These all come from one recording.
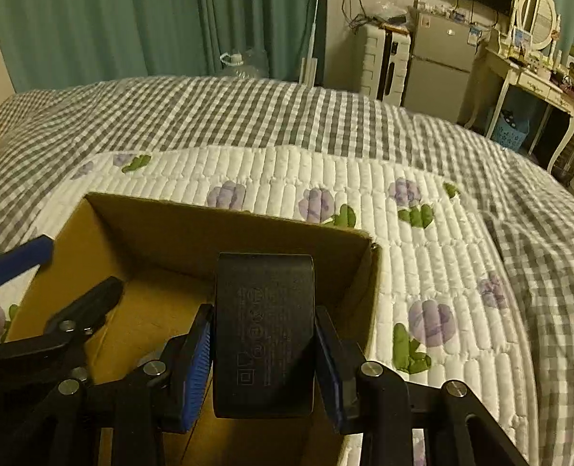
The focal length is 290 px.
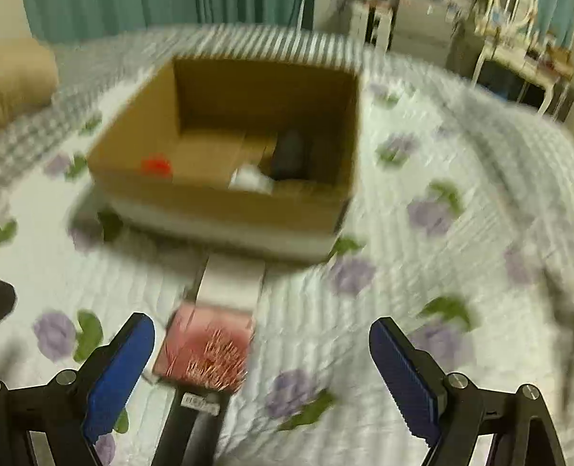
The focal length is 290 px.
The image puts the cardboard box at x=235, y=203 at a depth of 21 centimetres.
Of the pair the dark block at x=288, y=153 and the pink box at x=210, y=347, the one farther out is the dark block.
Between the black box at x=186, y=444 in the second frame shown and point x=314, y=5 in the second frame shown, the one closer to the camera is the black box at x=186, y=444 in the second frame shown.
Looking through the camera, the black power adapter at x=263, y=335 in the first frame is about 10 centimetres away.
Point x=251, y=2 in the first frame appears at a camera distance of 161 centimetres.
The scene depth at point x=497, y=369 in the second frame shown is 13 centimetres.
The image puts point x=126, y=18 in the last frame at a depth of 106 centimetres.
